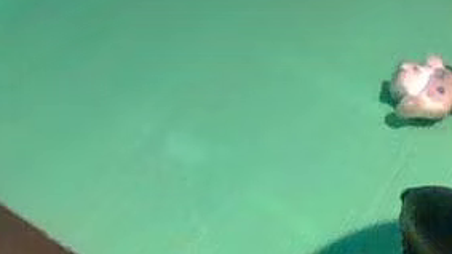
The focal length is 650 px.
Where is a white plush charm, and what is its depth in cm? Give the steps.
Location: (425, 90)
Edges: (420, 65), (434, 119)
Apparent size = √((434 - 420)² + (119 - 65)²) = 56 px
True size ≈ 3.1 cm
Distance from the camera = focal length × true size / apparent size = 650 × 3.1 / 56 = 36.0 cm
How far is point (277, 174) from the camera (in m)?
0.345
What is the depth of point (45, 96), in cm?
38.1
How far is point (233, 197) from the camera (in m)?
0.335
